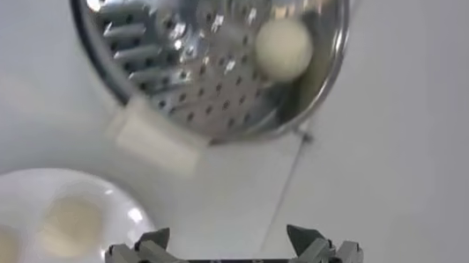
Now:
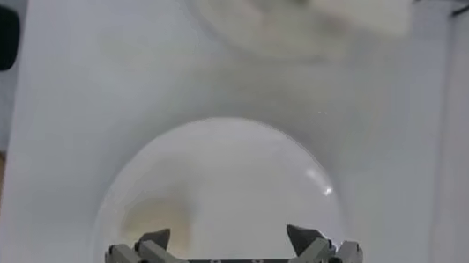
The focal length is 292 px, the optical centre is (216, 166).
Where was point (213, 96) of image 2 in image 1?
[81, 146]
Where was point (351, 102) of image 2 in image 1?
[204, 181]
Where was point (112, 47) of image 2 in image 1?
out of view
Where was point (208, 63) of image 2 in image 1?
[85, 118]
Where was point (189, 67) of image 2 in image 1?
[66, 116]
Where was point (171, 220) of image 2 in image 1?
[2, 244]
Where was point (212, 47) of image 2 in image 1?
[94, 106]
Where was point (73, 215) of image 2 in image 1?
out of view
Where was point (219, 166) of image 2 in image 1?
[66, 208]
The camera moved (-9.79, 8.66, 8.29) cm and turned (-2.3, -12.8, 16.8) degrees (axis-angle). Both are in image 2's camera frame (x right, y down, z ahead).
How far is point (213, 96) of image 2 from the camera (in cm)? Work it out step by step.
Match in image 1: (81, 146)
Lens distortion: small
Without the rotation = (81, 146) rotated by (2.3, 12.8, -16.8) degrees = (151, 164)
Parallax in y = 164 − 96 = 68 px
Pixels from centre = 164 − 166 = -2 px
Depth = (focal length × move down − pixels from centre × move ahead) ÷ parallax = (292 × 8.66 − (-2) × 8.29) ÷ 68 = (2528.72 − (-16.58)) ÷ 68 = 2545.3 ÷ 68 = 37.4 cm
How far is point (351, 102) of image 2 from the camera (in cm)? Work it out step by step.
Match in image 1: (204, 181)
Lens distortion: small
Without the rotation = (204, 181) rotated by (2.3, 12.8, -16.8) degrees = (272, 163)
Parallax in x = 272 − 351 = -79 px
Pixels from centre = 272 − 216 = 56 px
Depth = (focal length × move right − pixels from centre × move ahead) ÷ parallax = (292 × (-9.79) − 56 × 8.29) ÷ (-79) = (-2858.68 − 464.24) ÷ (-79) = -3322.92 ÷ (-79) = 42.1 cm
